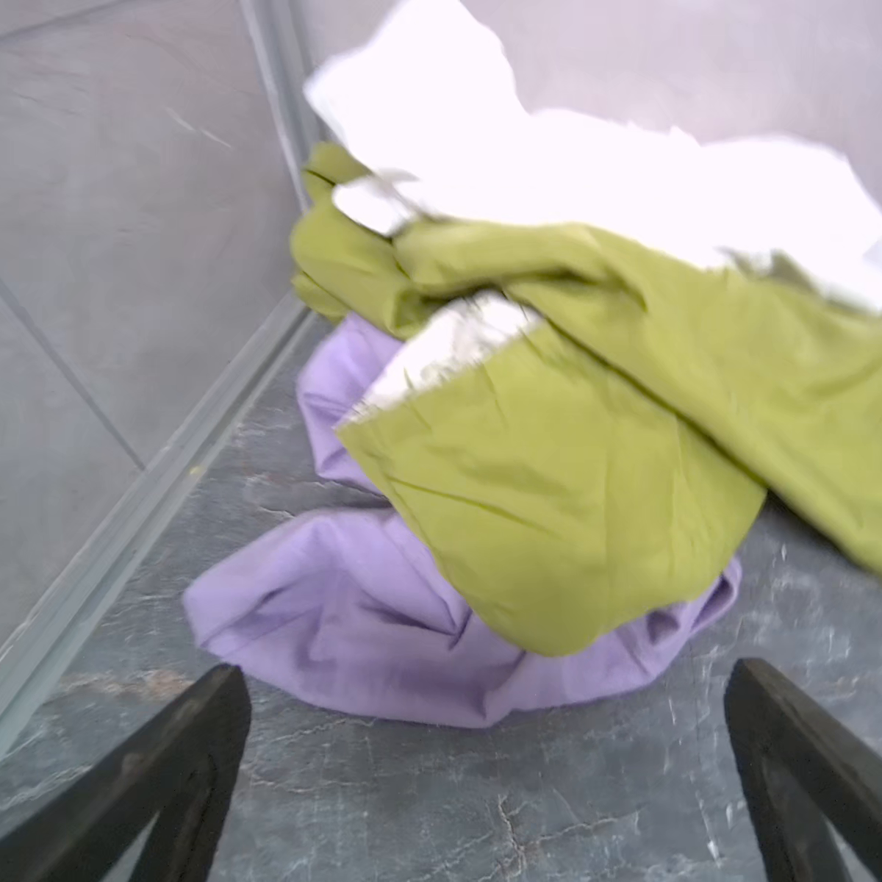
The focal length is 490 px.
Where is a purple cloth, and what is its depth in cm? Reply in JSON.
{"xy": [330, 608], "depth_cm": 22.2}
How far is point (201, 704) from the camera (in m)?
0.078
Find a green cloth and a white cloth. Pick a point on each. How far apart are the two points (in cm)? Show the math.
Green cloth: at (844, 409), depth ≈ 21.8 cm
White cloth: at (413, 99), depth ≈ 23.0 cm
Difference in the image plane ≈ 23.5 cm
Depth difference = 23.0 - 21.8 = 1.2 cm
Total distance = sqrt(difference in the image plane^2 + depth difference^2) = sqrt(23.5^2 + 1.2^2) = 23.5 cm
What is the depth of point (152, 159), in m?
0.318
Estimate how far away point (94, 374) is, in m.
0.300
